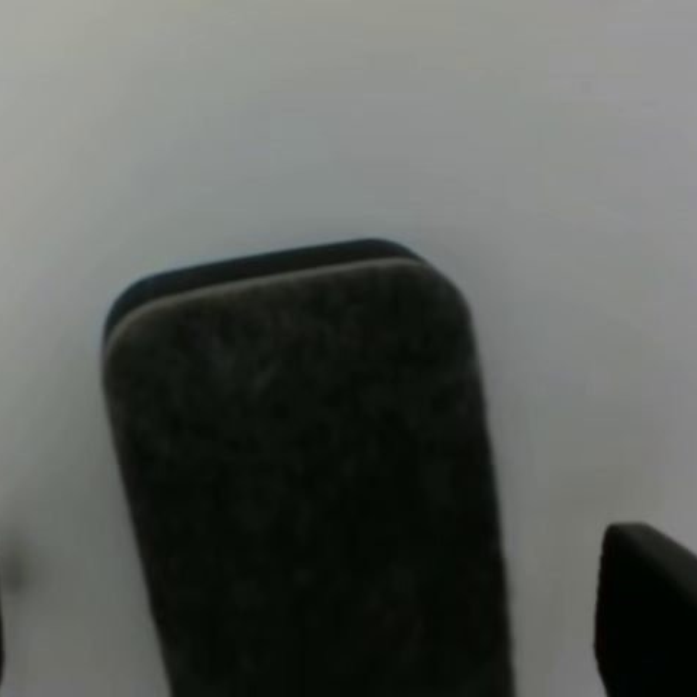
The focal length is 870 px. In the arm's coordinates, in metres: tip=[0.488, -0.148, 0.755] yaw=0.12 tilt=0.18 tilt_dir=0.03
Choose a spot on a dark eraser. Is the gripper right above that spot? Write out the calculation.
Dark eraser: at (362, 545)
Going straight down, the gripper lands at: (302, 578)
Error right in the image ≈ 0.007 m
Error up in the image ≈ 0.007 m
Image right, in the arm's axes = (cos(yaw), sin(yaw)) = (cos(0.12), sin(0.12)) = (0.993, 0.120)
Image up, in the arm's axes = (-sin(yaw), cos(yaw)) = (-0.120, 0.993)
Move = error right × image right + error up × image up = 0.007 × (0.993, 0.120) + 0.007 × (-0.120, 0.993) = (0.006, 0.008) m
Target = tip + move = (0.488, -0.148) + (0.006, 0.008) = (0.494, -0.140) m
Length of the move = √(0.006² + 0.008²) = 0.010 m
Lined up (within 0.02 m)? 0.010 < 0.02, so yes
